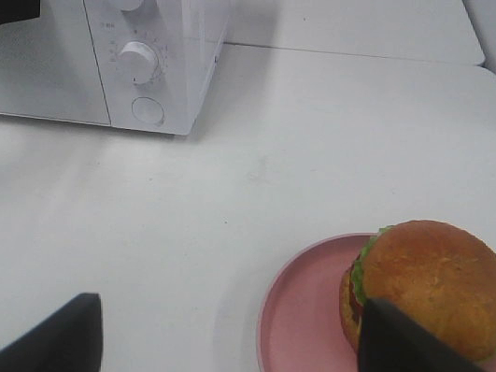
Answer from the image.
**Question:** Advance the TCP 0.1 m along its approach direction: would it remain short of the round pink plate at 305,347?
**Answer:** yes

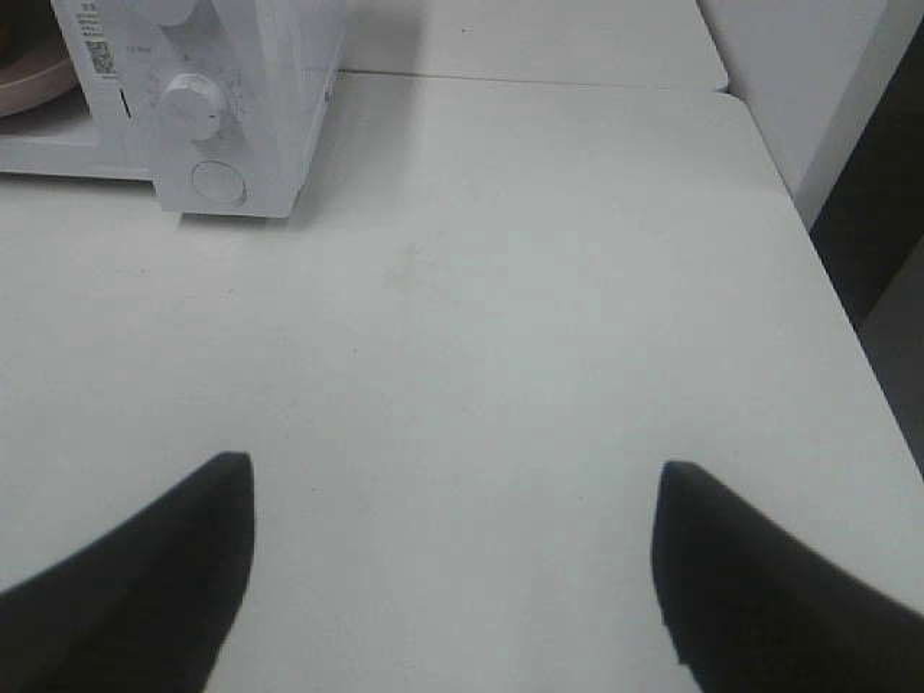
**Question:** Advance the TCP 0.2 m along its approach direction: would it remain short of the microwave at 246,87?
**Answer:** yes

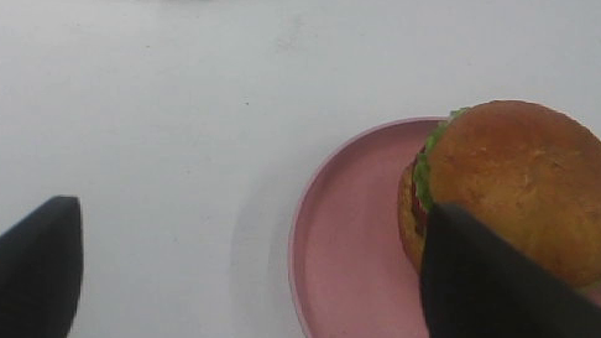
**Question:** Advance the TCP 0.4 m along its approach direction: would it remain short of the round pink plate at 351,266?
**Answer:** no

